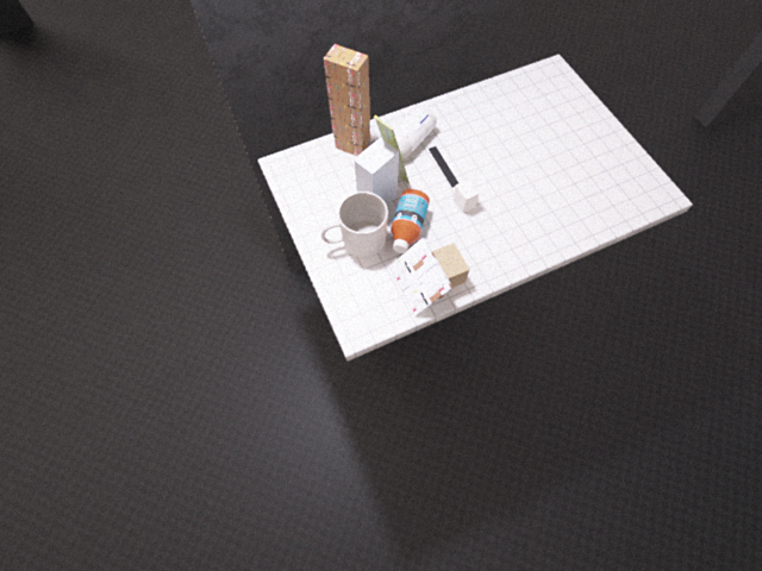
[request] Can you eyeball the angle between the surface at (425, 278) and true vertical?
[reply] around 47 degrees
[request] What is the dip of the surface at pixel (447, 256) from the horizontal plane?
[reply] around 0 degrees
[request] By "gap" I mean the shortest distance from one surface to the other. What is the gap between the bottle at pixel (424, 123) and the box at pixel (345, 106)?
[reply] around 36mm
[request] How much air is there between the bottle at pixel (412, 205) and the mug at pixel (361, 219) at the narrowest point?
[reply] around 8mm
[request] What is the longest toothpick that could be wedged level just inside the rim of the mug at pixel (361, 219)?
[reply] around 92mm
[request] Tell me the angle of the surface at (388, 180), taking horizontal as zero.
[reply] around 90 degrees
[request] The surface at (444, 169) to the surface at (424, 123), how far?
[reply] around 113mm
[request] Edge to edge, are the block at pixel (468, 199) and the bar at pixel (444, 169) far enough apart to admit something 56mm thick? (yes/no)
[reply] no
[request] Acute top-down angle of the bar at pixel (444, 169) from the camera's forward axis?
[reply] around 23 degrees
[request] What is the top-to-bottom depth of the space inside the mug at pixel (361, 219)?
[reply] around 97mm
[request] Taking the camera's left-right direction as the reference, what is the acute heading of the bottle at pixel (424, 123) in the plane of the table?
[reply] around 53 degrees
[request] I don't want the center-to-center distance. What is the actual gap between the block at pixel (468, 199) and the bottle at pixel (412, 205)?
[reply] around 59mm
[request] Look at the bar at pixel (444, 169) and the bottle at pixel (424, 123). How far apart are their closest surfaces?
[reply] around 22mm
